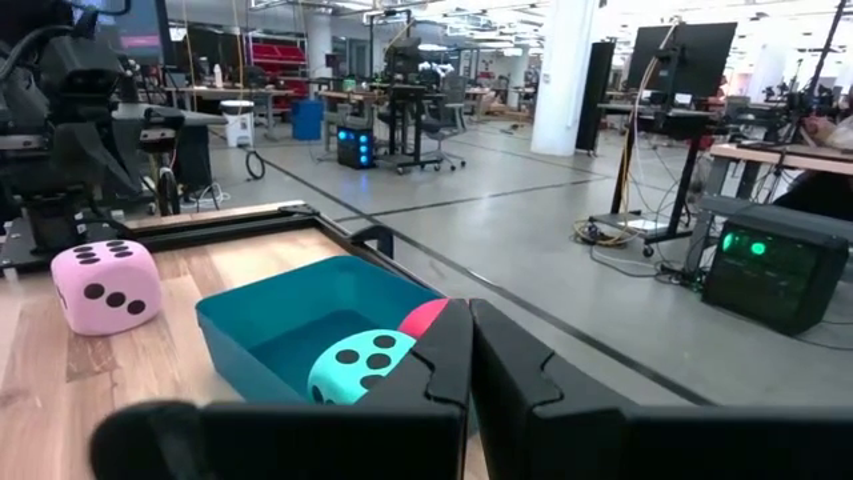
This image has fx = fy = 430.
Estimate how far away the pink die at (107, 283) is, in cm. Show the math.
Real span ≈ 10.1 cm
Opposite edges: (94, 243), (124, 331)
Apparent span = √((124 − 94)² + (331 − 243)²) = 93 px
Distance from the camera = focal length × real span / apparent span = 430 × 10.1 / 93 = 46.7 cm
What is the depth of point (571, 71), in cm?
552.6
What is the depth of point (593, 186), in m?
4.939
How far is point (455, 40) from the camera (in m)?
5.651
